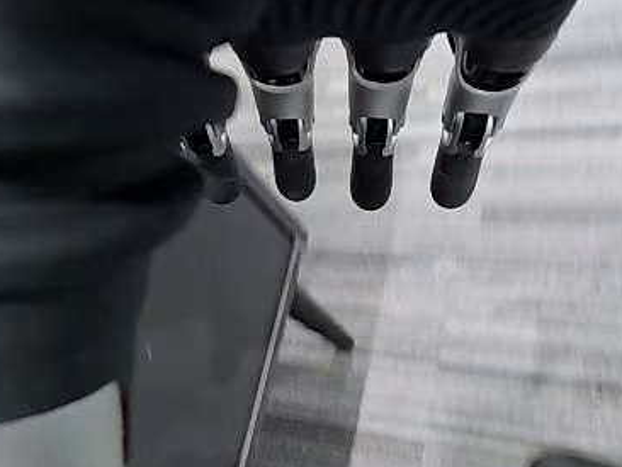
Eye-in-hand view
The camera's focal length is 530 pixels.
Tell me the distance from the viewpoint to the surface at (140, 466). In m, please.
Maybe 0.308 meters.
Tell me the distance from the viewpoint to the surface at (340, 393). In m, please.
Maybe 0.644 meters.
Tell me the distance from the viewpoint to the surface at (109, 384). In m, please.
Maybe 0.076 meters.
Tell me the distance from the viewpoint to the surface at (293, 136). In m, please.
Maybe 0.163 meters.
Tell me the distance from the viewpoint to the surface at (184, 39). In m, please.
Maybe 0.066 meters.
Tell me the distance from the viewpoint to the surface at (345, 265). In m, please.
Maybe 0.731 meters.
